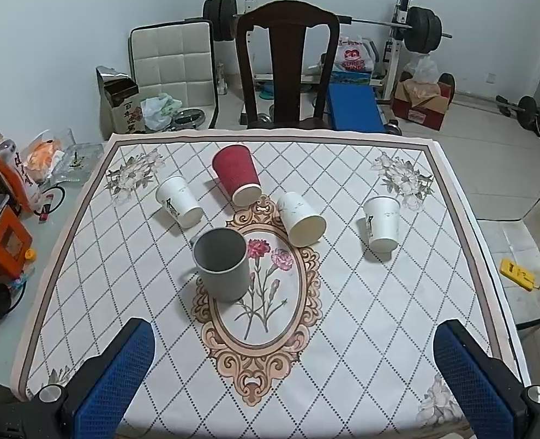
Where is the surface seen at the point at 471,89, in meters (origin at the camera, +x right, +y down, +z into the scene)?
(1.770, -1.179, 2.450)

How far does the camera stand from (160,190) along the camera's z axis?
646 mm

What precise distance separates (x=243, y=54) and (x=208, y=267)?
3.458 feet

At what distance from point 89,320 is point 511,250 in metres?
1.25

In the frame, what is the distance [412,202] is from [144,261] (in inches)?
22.52

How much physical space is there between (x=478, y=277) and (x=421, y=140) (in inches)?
17.43

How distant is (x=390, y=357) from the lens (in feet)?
1.56

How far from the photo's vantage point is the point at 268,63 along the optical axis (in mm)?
2410

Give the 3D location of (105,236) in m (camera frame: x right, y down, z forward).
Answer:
(-0.348, 0.034, 0.651)

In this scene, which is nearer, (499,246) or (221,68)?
(499,246)

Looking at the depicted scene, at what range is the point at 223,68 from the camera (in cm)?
235.3

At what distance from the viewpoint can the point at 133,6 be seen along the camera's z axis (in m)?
1.32

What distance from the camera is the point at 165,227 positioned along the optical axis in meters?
0.66

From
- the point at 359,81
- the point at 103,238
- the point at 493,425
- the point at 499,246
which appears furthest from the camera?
the point at 359,81

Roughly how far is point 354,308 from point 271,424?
0.770ft

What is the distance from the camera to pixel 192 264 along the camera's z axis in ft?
1.98

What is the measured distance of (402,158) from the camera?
79.5cm

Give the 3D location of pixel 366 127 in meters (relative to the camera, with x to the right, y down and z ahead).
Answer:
(0.532, -0.516, 1.777)

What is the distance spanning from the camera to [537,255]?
920 mm

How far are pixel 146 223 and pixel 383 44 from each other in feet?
7.70

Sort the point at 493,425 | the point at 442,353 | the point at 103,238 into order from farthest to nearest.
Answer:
1. the point at 103,238
2. the point at 442,353
3. the point at 493,425

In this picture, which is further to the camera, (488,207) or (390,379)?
(488,207)

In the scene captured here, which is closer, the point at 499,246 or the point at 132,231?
the point at 132,231
